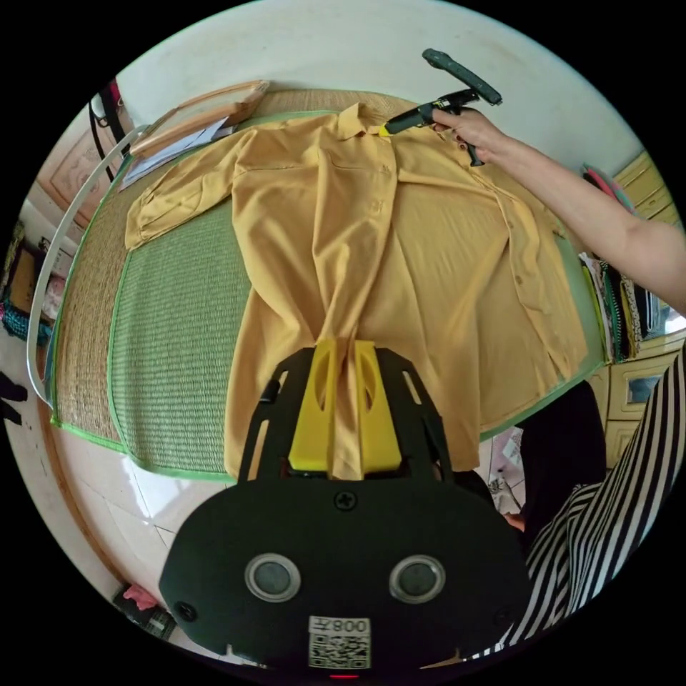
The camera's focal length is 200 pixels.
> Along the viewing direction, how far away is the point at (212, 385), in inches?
5.6 in or so.
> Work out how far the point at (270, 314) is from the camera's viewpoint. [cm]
Around 16.0 cm.
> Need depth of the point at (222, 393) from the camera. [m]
I'd estimate 0.142 m.
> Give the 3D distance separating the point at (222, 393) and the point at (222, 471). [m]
They're about 0.068 m apart.
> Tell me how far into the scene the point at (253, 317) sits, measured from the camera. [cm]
15.6 cm from the camera.
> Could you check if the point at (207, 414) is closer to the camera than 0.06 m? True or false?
false
